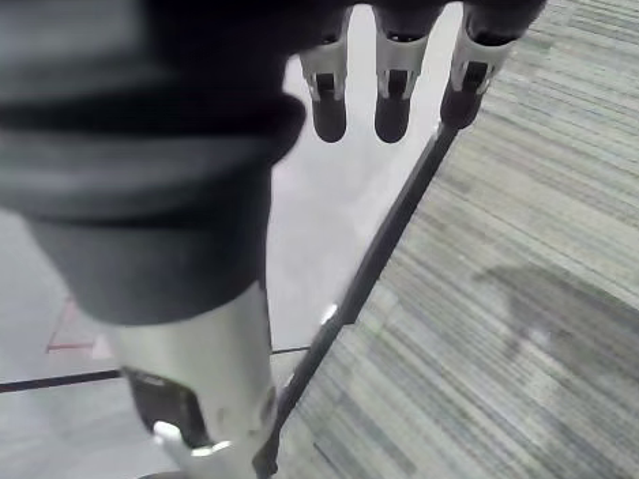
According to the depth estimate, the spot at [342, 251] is 68 centimetres from the camera.
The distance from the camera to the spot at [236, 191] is 6 centimetres.
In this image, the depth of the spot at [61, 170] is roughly 5 centimetres.
